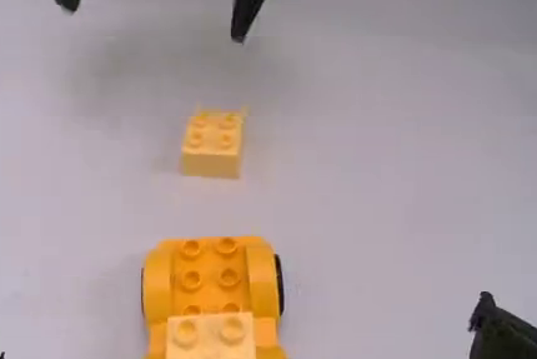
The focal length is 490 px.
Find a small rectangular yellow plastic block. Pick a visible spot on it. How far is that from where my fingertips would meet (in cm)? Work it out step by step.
Where the fingertips would meet: pixel (234, 338), depth ≈ 9.5 cm
Small rectangular yellow plastic block: pixel (214, 134), depth ≈ 27.9 cm
Forward = object depth - fingertip depth = 27.9 - 9.5 = 18.4 cm
Right of the fingertips ≈ -1.1 cm
Down from the fingertips ≈ -5.0 cm
Distance = sqrt(forward^2 + right^2 + down^2) = sqrt(18.4^2 + (-1.1)^2 + (-5.0)^2) = 19.1 cm
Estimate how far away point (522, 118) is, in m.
0.310
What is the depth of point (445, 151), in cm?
29.1
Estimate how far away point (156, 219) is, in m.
0.262
